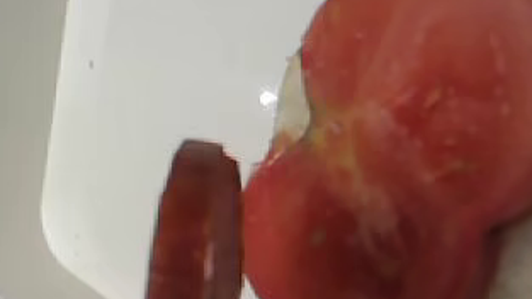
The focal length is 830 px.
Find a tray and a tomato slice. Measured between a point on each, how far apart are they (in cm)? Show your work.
Tray: pixel (150, 19), depth ≈ 23.4 cm
Tomato slice: pixel (444, 58), depth ≈ 15.3 cm
Gap across the image ≈ 6.1 cm
Depth gap = 23.4 - 15.3 = 8.1 cm
Distance = √(gap across the image² + depth gap²) = √(6.1² + 8.1²) = 10.1 cm
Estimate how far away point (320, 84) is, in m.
0.17
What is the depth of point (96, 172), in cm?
26.3
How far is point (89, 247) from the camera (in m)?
0.27
